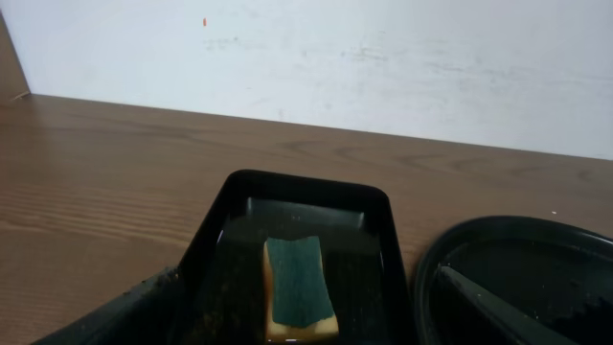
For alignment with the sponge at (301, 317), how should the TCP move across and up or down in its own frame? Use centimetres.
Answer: 0.5 centimeters to the left, 12.5 centimeters down
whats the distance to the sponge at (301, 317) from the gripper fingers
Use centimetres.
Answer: 15.3 centimeters
